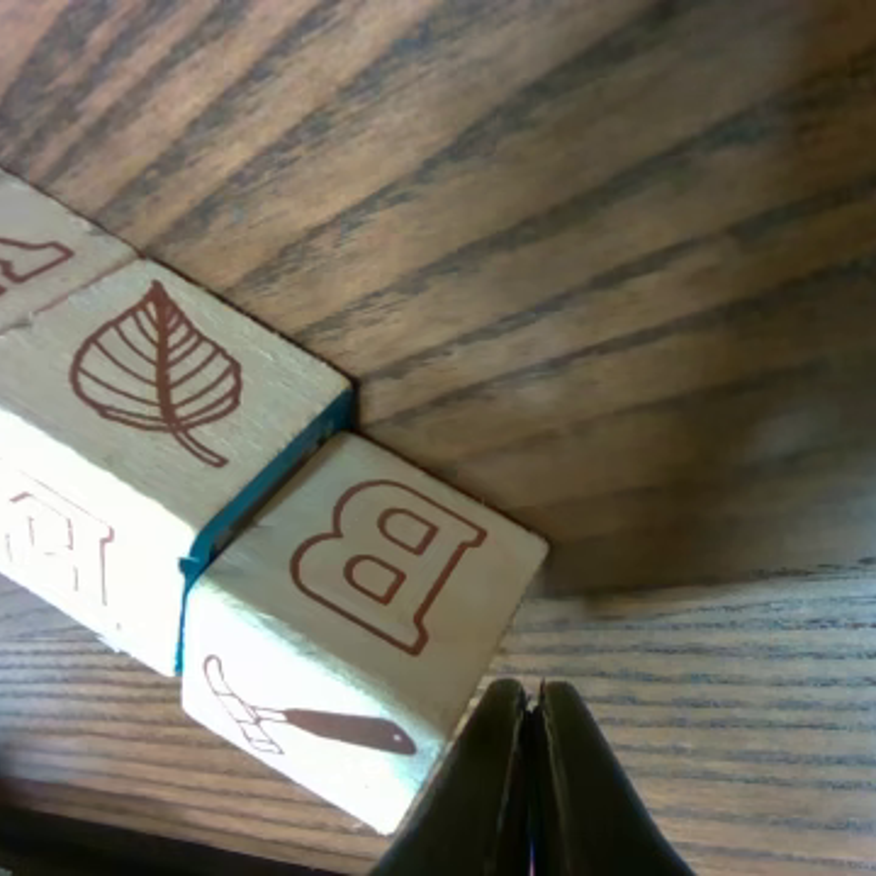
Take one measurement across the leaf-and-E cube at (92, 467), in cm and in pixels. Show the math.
Real span ≈ 3.8 cm
Edges: (15, 579), (211, 298)
Span in pixels = √((211 − 15)² + (579 − 298)²) = 343 px
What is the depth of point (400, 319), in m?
0.088
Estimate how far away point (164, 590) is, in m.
0.079
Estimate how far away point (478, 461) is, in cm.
9.6
